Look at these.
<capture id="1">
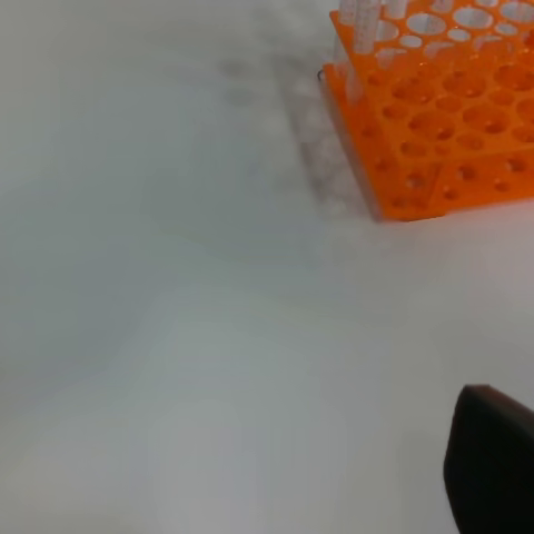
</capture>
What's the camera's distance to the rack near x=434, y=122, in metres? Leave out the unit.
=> 0.415
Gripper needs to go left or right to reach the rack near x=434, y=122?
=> right
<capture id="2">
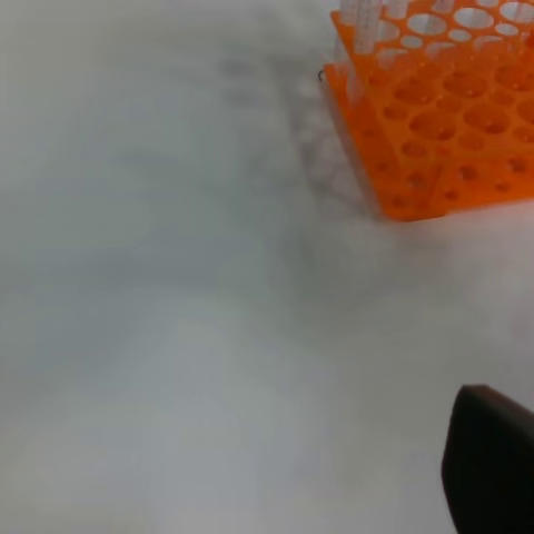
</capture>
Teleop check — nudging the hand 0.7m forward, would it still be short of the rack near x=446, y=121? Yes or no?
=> no
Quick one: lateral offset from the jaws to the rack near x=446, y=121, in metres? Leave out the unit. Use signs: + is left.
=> -0.156
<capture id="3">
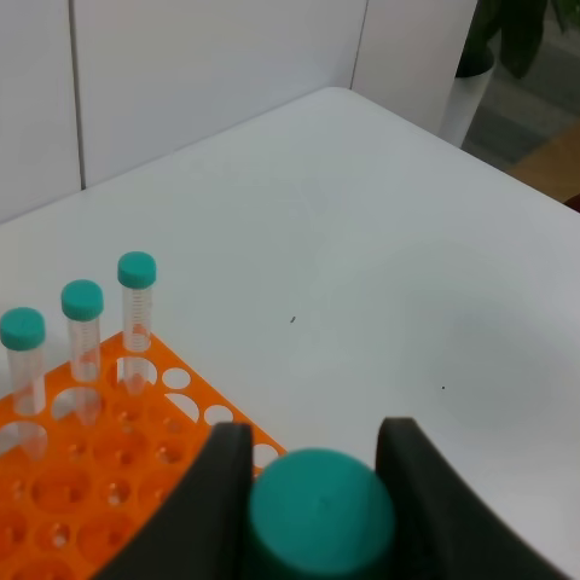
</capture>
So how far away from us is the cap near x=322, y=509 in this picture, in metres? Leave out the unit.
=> 0.103
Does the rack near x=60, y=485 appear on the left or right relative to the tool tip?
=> left
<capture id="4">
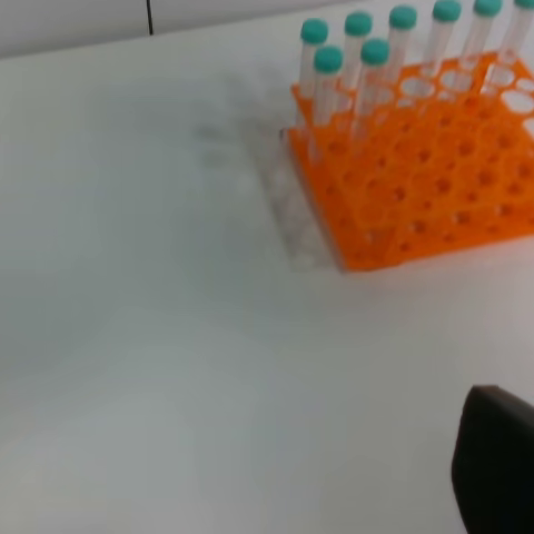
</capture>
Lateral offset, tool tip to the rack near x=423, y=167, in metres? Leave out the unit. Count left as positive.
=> -0.167
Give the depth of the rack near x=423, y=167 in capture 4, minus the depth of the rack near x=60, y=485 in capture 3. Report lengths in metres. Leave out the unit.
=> 0.118
